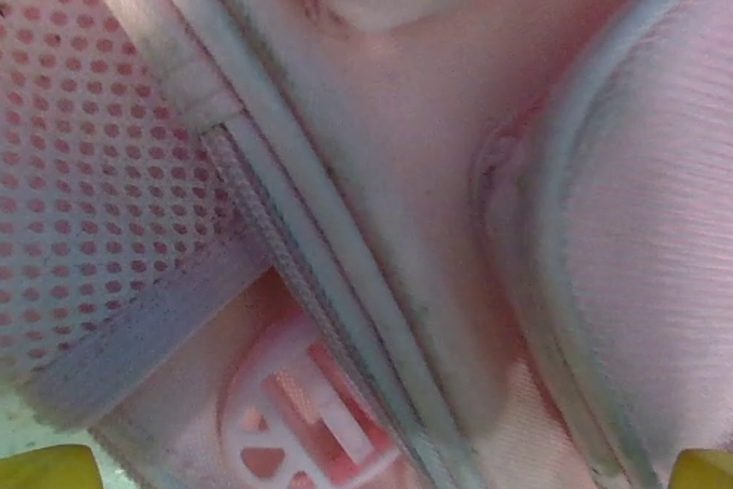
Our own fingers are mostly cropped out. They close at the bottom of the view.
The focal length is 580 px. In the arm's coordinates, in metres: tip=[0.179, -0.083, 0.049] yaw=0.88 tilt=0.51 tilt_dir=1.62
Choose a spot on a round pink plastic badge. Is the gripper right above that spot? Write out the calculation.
Round pink plastic badge: pixel (296, 424)
Going straight down, the gripper lands at: (354, 446)
Error right in the picture ≈ -0.009 m
Error up in the picture ≈ 0.005 m
Picture right, in the arm's axes = (cos(yaw), sin(yaw)) = (cos(0.88), sin(0.88)) = (0.637, 0.771)
Picture up, in the arm's axes = (-sin(yaw), cos(yaw)) = (-0.771, 0.637)
Move = error right × picture right + error up × picture up = -0.009 × (0.637, 0.771) + 0.005 × (-0.771, 0.637) = (-0.010, -0.004) m
Goal = tip + move = (0.179, -0.083) + (-0.010, -0.004) = (0.169, -0.087) m
Length of the move = √((-0.010)² + (-0.004)²) = 0.011 m
Lined up (within 0.02 m)? 0.011 < 0.02, so yes
